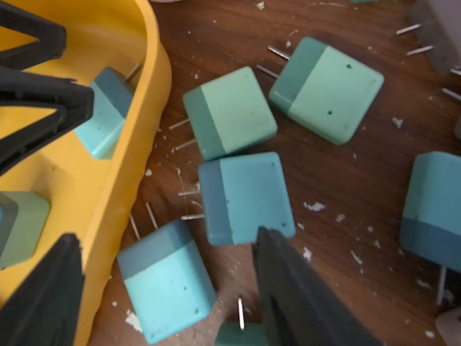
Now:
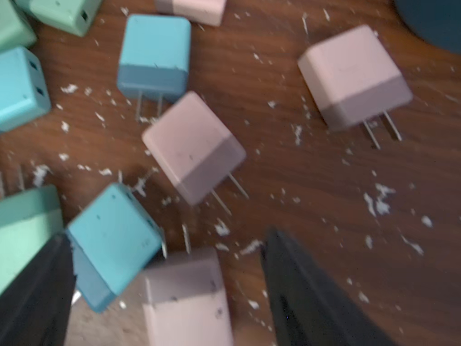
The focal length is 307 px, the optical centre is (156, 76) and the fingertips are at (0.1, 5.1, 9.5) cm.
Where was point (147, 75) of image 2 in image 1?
out of view
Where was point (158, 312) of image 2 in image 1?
out of view
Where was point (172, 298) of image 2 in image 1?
out of view
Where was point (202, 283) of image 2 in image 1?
out of view
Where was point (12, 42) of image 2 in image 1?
[263, 144]
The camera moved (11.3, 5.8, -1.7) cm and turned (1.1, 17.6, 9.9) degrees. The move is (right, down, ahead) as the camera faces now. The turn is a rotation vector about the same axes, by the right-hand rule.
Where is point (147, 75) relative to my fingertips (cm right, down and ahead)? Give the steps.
In image 1: out of view, so can't triangulate
Depth ≈ 19.6 cm
Right of the camera = (x - centre x) · depth / focal length = (147 - 156) · 19.6 / 307 = -0.6 cm
Down from the camera = (y - centre y) · depth / focal length = (75 - 76) · 19.6 / 307 = -0.1 cm
Offset = (right, down, depth) - fingertips = (-0.6, -0.1, 19.6) - (0.1, 5.1, 9.5) = (-0.7, -5.2, 10.1) cm
Between the fingers? no
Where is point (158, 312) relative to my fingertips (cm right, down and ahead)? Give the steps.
In image 1: out of view, so can't triangulate
Depth ≈ 15.7 cm
Right of the camera ≈ 0.0 cm
Down from the camera ≈ 11.3 cm
Offset = (right, down, depth) - fingertips = (0.0, 11.3, 15.7) - (0.1, 5.1, 9.5) = (-0.1, 6.2, 6.2) cm
Between the fingers? no
